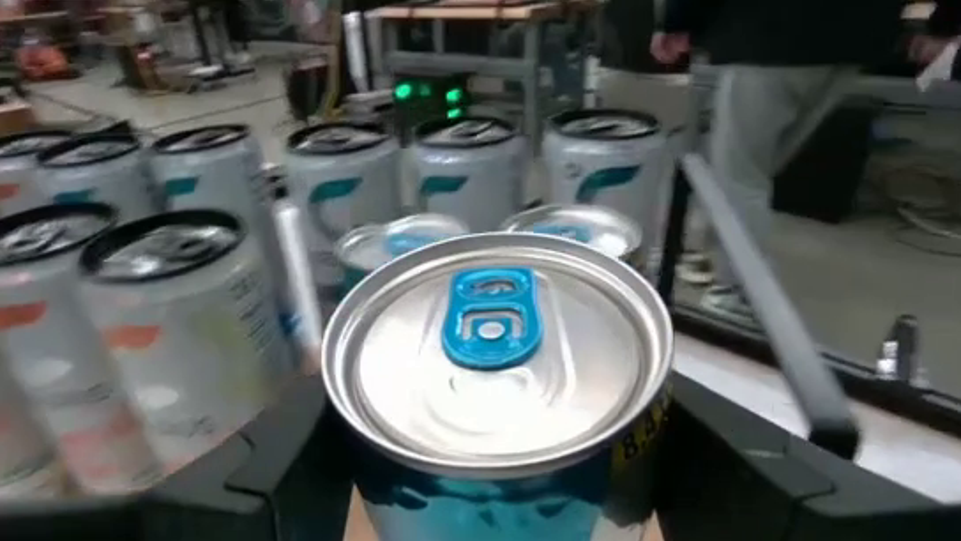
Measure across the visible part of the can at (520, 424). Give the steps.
Actual span: about 4.3 cm
Edge pixels: (348, 424), (661, 424)
Span in pixels = 661 - 348 = 313 px
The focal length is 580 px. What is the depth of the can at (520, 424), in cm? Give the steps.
Distance = focal length * actual span / span in pixels = 580 * 4.3 / 313 = 8.0 cm
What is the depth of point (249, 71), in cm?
401.0
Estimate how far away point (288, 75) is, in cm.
384.9
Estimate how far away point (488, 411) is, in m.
0.080
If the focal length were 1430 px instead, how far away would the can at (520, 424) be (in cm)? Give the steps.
Distance = focal length * actual span / span in pixels = 1430 * 4.3 / 313 = 19.6 cm
